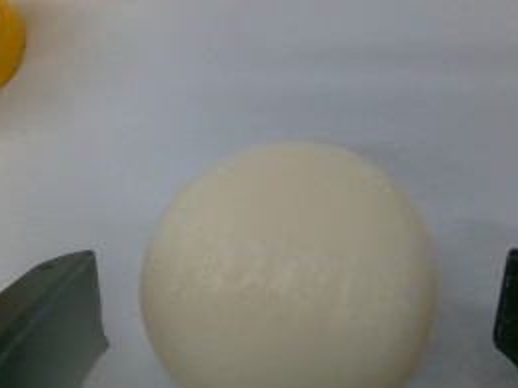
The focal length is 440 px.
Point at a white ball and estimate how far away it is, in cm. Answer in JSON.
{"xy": [289, 289], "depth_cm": 8.9}
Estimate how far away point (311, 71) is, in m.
0.151
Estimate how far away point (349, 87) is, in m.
0.146
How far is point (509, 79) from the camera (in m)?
0.133
